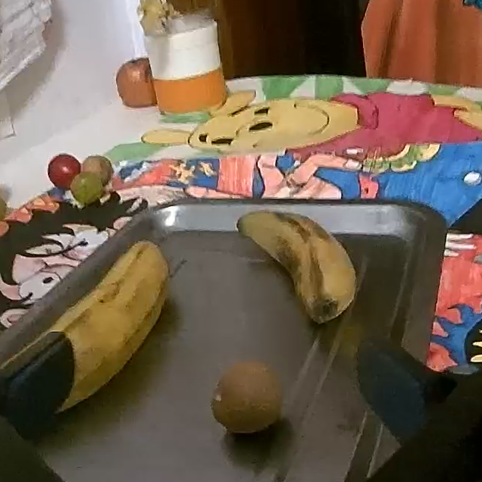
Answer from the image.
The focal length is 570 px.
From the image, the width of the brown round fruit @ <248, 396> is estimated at 2.7 cm.
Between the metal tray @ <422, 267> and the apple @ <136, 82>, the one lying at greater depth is the apple.
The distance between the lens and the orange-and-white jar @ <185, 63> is 60.3 cm.
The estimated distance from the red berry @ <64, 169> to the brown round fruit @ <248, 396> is 33.4 cm.
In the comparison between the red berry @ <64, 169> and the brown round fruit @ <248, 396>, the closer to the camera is the brown round fruit.
